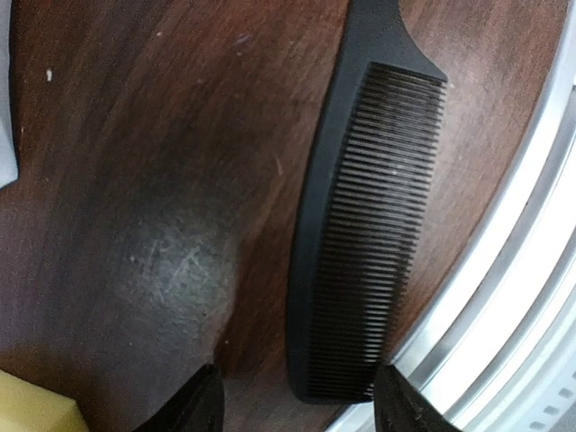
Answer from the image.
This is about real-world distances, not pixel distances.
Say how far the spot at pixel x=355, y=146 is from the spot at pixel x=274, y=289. The spot at pixel x=355, y=146 and the spot at pixel x=274, y=289 sit about 2 inches from each other.
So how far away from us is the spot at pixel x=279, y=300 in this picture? The estimated depth of the spot at pixel x=279, y=300 from the camera is 4 inches.
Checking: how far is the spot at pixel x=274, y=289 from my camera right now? The estimated depth of the spot at pixel x=274, y=289 from the camera is 4 inches.
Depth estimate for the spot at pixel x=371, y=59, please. The spot at pixel x=371, y=59 is at a depth of 3 inches.
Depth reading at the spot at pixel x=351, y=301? From where the picture was taken, the spot at pixel x=351, y=301 is about 4 inches away.
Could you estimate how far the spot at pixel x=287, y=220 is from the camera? The spot at pixel x=287, y=220 is at a depth of 3 inches.
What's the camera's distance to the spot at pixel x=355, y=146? The distance from the camera to the spot at pixel x=355, y=146 is 3 inches.
